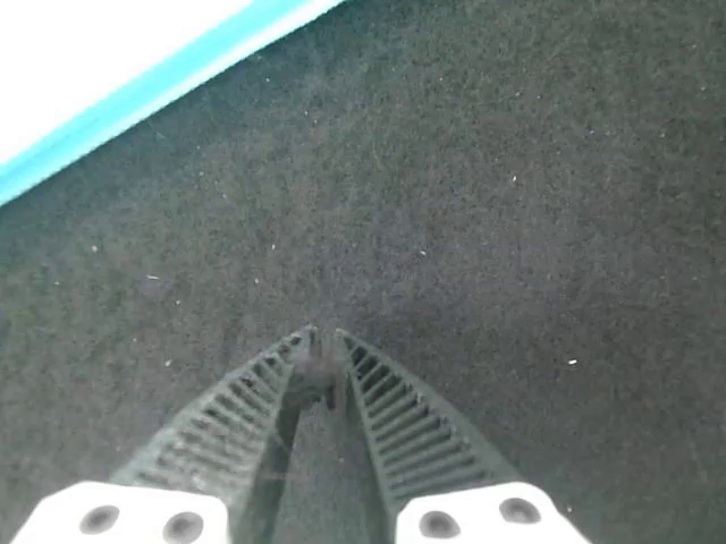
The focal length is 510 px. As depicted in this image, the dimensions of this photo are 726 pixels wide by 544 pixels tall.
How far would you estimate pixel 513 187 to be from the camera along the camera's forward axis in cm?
15.2

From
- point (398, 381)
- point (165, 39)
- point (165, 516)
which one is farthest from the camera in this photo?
point (165, 39)

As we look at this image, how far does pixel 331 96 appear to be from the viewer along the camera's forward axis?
16.4 centimetres

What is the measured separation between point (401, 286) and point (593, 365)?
0.058m

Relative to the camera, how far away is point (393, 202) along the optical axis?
0.159 m

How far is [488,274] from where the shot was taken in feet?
0.491

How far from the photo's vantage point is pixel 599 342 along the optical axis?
14.5 cm

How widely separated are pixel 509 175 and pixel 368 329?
0.062m

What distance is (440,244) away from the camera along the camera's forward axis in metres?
0.154

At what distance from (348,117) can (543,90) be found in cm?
5.9

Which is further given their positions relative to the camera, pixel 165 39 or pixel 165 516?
pixel 165 39

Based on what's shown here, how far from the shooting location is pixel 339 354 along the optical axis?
12.6cm

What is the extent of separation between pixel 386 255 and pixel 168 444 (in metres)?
0.085

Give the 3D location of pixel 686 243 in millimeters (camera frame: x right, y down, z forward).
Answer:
(92, -7, 145)

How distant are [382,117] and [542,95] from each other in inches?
1.88

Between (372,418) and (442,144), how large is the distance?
0.299 ft

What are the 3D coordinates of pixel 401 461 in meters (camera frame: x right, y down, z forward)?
(0.008, 0.034, 0.090)

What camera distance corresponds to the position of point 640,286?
0.145 metres

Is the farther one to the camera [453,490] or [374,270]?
[374,270]

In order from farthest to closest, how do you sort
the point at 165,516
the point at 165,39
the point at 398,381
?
the point at 165,39 → the point at 398,381 → the point at 165,516

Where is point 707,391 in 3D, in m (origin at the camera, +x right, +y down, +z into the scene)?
(0.096, 0.034, 0.142)

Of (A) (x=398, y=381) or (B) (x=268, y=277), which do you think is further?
(B) (x=268, y=277)

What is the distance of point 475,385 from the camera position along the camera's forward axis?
14.8 cm
